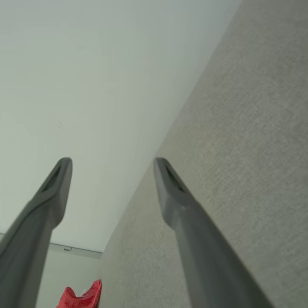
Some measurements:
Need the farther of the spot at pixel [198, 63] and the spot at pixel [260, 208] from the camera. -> spot at pixel [198, 63]
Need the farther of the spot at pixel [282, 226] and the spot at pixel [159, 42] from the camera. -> spot at pixel [159, 42]
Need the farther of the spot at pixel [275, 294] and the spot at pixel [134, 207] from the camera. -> spot at pixel [134, 207]
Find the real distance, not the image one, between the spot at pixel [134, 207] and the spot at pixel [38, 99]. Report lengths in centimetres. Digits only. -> 40.6
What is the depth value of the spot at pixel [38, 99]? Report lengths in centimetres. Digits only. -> 54.7
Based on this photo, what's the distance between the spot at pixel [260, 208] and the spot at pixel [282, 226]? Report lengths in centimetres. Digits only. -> 2.2
